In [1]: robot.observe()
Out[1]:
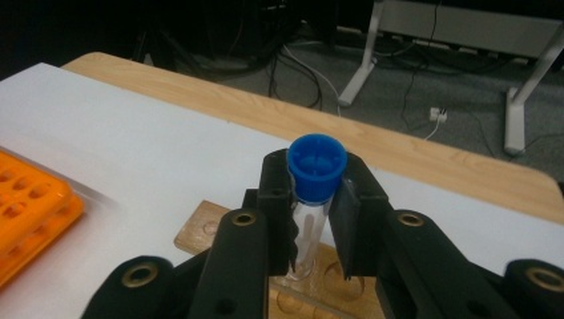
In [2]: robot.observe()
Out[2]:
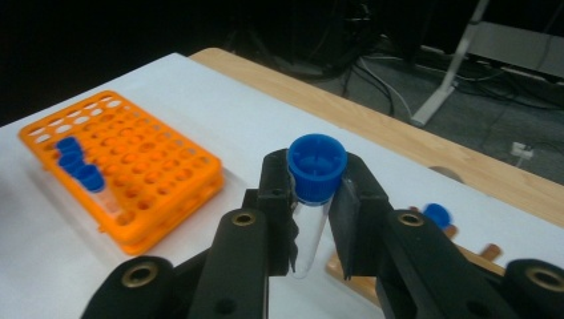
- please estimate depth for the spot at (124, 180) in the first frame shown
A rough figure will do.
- It's 33 centimeters away.
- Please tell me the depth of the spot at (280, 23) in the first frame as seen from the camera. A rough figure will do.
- The depth is 178 centimeters.
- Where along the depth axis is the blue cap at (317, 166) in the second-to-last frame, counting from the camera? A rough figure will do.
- The blue cap at (317, 166) in the second-to-last frame sits about 9 centimeters away.
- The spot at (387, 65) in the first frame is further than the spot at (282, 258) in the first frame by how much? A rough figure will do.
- The gap is 161 centimeters.
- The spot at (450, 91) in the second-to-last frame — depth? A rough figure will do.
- About 151 centimeters.
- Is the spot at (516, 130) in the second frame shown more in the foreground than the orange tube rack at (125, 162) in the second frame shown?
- no
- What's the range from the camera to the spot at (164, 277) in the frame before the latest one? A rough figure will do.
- Depth: 6 centimeters.
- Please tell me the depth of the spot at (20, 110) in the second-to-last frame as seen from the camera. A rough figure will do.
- I'd estimate 42 centimeters.
